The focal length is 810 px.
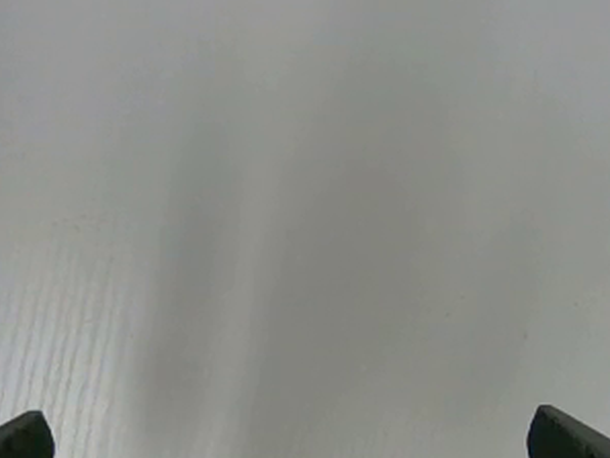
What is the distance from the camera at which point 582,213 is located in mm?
339

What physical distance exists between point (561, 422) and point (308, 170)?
8.04 inches

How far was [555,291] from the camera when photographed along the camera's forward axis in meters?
0.333

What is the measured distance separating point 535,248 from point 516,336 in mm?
37

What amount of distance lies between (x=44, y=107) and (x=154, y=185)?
0.166 feet

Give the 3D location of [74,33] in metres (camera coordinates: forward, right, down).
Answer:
(0.316, -0.088, -0.074)

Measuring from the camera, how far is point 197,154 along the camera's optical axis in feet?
1.042

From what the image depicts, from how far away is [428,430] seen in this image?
1.043 feet

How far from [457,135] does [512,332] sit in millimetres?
83

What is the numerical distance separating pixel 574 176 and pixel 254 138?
13.4cm

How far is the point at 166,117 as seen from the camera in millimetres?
317

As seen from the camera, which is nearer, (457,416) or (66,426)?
(66,426)

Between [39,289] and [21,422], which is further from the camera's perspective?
[39,289]

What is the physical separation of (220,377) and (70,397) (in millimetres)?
57

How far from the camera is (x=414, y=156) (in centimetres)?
33.1

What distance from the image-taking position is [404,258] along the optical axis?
0.325m

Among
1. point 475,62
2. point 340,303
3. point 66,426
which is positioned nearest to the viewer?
point 66,426

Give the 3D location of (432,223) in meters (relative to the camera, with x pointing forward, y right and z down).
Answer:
(0.329, 0.052, -0.001)

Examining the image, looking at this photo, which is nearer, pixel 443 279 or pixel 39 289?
pixel 39 289

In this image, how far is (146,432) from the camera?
30.1 centimetres

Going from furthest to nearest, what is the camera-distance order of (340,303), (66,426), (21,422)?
(340,303)
(66,426)
(21,422)

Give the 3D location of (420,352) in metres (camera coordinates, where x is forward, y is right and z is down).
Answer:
(0.321, 0.047, 0.050)

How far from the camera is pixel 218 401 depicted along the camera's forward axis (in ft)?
1.006
